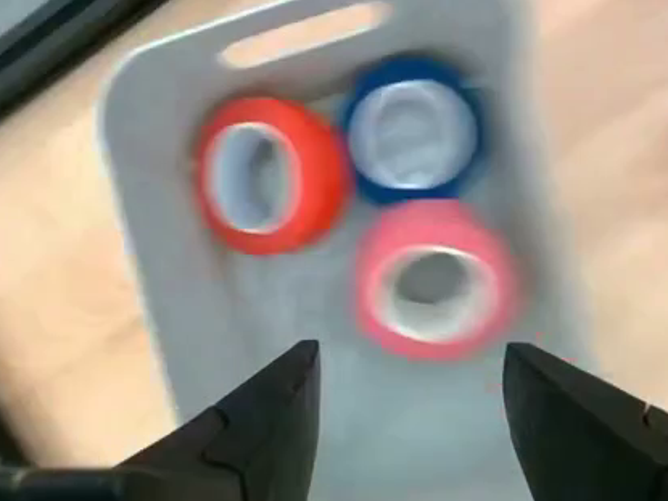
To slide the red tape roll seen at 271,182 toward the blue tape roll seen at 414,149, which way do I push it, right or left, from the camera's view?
right

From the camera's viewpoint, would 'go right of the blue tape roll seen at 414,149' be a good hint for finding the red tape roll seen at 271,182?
no

